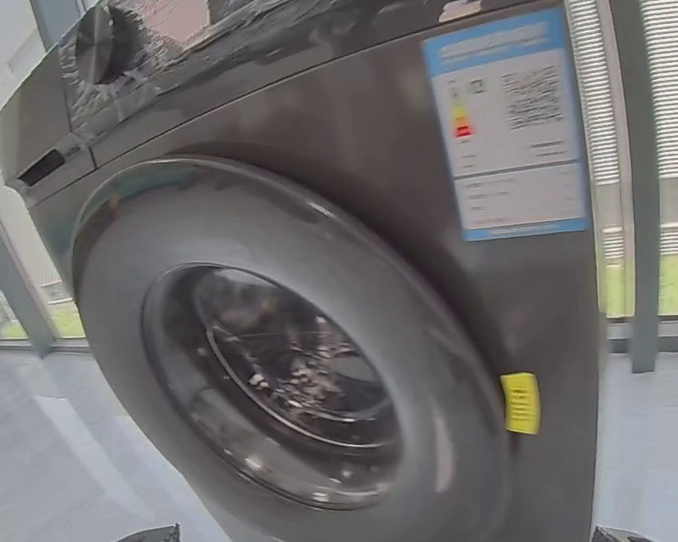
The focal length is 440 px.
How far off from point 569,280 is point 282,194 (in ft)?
0.61

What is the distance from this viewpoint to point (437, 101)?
8.53 inches

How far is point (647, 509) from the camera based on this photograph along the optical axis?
1.854 ft

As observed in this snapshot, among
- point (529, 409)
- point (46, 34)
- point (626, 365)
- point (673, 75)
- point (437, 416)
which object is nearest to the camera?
point (529, 409)

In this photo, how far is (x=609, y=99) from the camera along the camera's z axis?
0.71 metres

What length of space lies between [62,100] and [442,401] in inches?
16.25

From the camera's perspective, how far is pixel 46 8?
1.17 meters

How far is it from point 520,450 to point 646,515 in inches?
20.61

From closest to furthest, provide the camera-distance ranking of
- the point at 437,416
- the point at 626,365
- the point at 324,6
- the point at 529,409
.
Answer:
the point at 324,6 → the point at 529,409 → the point at 437,416 → the point at 626,365

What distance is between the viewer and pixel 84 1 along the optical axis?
1269 millimetres

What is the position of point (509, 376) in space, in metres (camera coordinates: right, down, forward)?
(0.112, 0.069, 0.271)

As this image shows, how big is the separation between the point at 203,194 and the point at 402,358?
19.0cm

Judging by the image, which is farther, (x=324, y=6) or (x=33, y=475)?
(x=33, y=475)

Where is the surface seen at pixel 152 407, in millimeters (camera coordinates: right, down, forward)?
(-231, 163, 507)

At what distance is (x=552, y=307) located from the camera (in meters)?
0.24

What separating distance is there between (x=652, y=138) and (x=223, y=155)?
29.65 inches

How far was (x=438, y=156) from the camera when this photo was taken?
0.754 ft

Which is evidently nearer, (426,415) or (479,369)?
(479,369)

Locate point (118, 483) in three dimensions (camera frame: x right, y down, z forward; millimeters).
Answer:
(-631, 583, 1090)

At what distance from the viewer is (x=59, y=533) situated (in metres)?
0.94

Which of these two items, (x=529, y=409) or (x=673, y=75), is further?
(x=673, y=75)

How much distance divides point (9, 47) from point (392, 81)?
2058mm

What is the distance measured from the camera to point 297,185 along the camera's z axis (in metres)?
0.28
